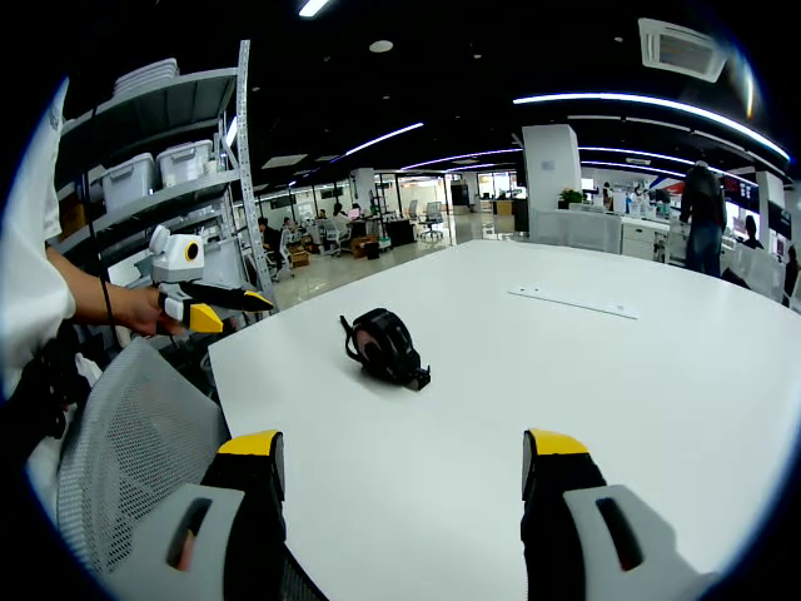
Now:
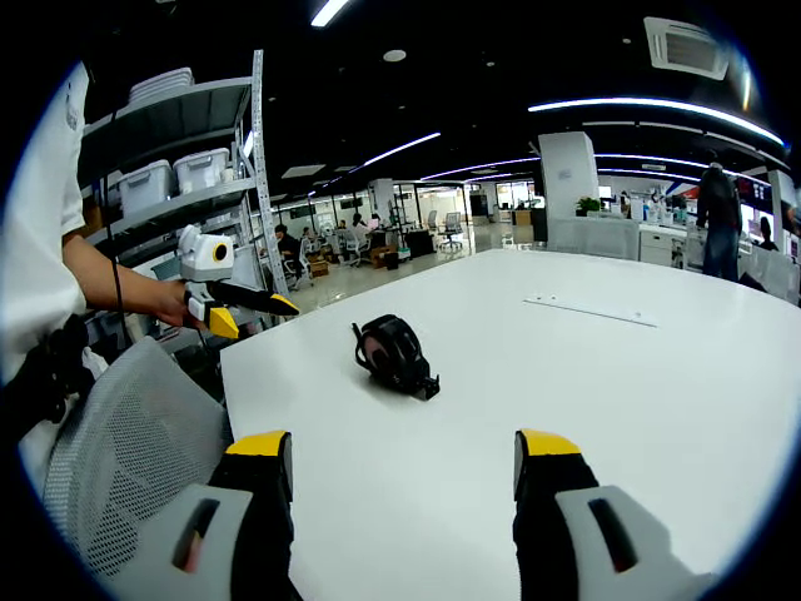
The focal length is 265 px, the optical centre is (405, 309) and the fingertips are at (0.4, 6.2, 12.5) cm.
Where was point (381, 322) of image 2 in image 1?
[372, 316]
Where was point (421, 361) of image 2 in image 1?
[412, 353]
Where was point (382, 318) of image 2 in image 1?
[373, 312]
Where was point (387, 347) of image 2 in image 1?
[379, 340]
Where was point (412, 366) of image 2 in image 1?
[404, 358]
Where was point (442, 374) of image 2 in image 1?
[432, 365]
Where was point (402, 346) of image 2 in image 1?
[394, 339]
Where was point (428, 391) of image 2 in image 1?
[420, 381]
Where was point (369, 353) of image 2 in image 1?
[361, 346]
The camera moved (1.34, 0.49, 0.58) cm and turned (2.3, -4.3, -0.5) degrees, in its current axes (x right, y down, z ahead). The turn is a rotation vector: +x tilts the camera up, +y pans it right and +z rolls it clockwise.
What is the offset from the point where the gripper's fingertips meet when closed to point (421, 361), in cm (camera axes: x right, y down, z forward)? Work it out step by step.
In image 1: (412, 353)
Lens distortion: small
Without the rotation = (412, 353) rotated by (-2.3, 4.3, 0.5) degrees = (432, 364)
Disparity in x = 432 − 421 = 11 px
Pixels from centre = 432 − 405 = 27 px
Depth = (focal length × move right − pixels from centre × move ahead) ÷ disparity = (265 × 1.34 − 27 × 0.58) ÷ 11 = (355.1 − 15.66) ÷ 11 = 339.44 ÷ 11 = 30.9 cm
Right of the camera = (x − centre x) × depth ÷ focal length = (421 − 405) × 30.9 ÷ 265 = 1.9 cm
Down from the camera = (y − centre y) × depth ÷ focal length = (361 − 309) × 30.9 ÷ 265 = 6.1 cm
Offset = (right, down, depth) − fingertips = (1.9, 6.1, 30.9) − (0.4, 6.2, 12.5) = (1.5, -0.1, 18.4) cm
Between the fingers? no
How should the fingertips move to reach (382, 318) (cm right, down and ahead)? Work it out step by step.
In image 1: (373, 312)
Lens distortion: small
Without the rotation = (373, 312) rotated by (-2.3, 4.3, 0.5) degrees = (393, 322)
Disparity in x = 393 − 382 = 11 px
Pixels from centre = 393 − 405 = -12 px
Depth = (focal length × move right − pixels from centre × move ahead) ÷ disparity = (265 × 1.34 − (-12) × 0.58) ÷ 11 = (355.1 − (-6.96)) ÷ 11 = 362.06 ÷ 11 = 32.9 cm
Right of the camera = (x − centre x) × depth ÷ focal length = (382 − 405) × 32.9 ÷ 265 = -2.9 cm
Down from the camera = (y − centre y) × depth ÷ focal length = (318 − 309) × 32.9 ÷ 265 = 1.1 cm
Offset = (right, down, depth) − fingertips = (-2.9, 1.1, 32.9) − (0.4, 6.2, 12.5) = (-3.3, -5.1, 20.4) cm
Between the fingers? no
